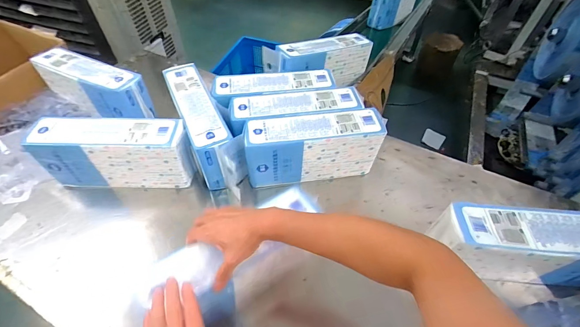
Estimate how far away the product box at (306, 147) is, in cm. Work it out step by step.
Endpoints: (244, 151), (386, 134)
True span ≈ 35.4 cm
Span in pixels = √((386 − 244)² + (151 − 134)²) = 143 px
Focal length ≈ 290 px
Depth = focal length × true span ÷ span in pixels = 290 × 35.4 ÷ 143 = 71.8 cm
